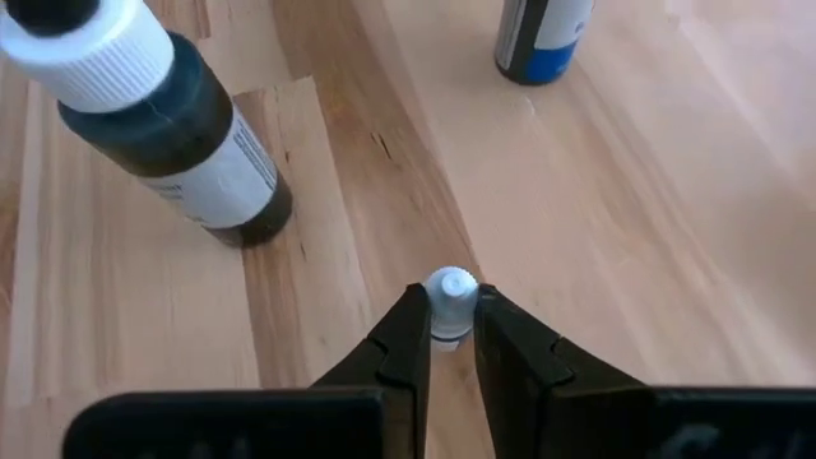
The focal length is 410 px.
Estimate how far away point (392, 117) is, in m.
0.185
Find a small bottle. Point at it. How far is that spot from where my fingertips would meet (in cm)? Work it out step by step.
Where the fingertips would meet: pixel (454, 300), depth ≈ 10.9 cm
Small bottle: pixel (148, 109), depth ≈ 9.2 cm
Forward = object depth − fingertip depth = 9.2 − 10.9 = -1.7 cm
Right of the fingertips ≈ -7.1 cm
Down from the fingertips ≈ -4.6 cm
Total distance = √(forward² + right² + down²) = √((-1.7)² + (-7.1)² + (-4.6)²) = 8.6 cm
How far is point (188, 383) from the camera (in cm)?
14.5
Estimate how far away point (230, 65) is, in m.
0.199
